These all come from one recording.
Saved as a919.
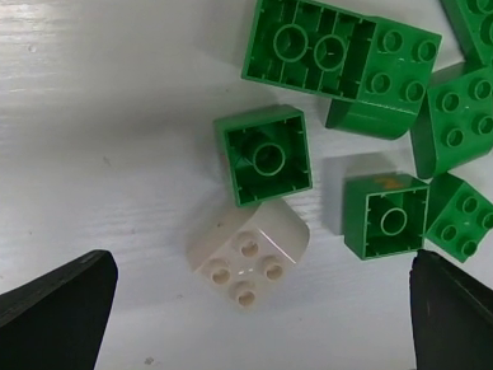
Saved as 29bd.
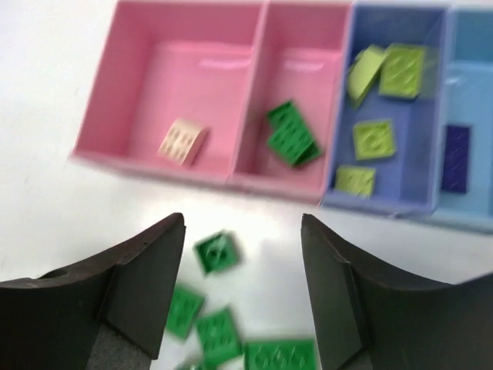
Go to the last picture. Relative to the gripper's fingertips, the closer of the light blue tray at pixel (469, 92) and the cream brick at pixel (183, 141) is the cream brick.
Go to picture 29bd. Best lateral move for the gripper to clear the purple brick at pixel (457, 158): left.
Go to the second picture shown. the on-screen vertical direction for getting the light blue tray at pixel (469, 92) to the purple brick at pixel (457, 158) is down
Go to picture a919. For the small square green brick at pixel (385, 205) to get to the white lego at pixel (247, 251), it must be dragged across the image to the left.
